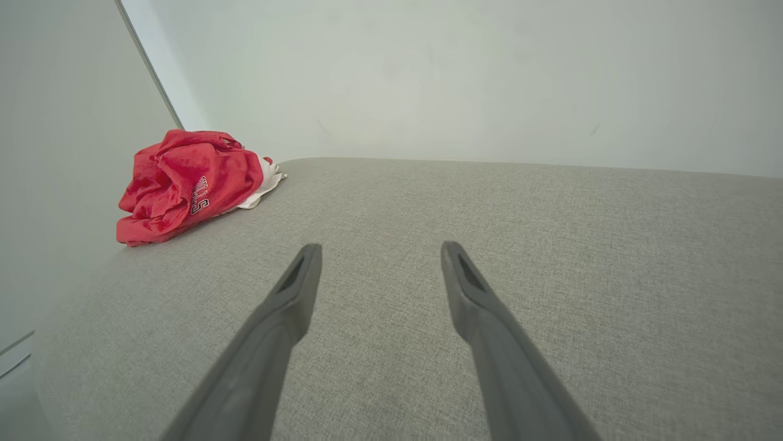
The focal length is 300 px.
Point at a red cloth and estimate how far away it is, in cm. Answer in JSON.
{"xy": [197, 172], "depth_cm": 40.5}
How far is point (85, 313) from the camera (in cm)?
31.8
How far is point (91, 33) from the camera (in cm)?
73.9
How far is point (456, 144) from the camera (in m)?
0.598
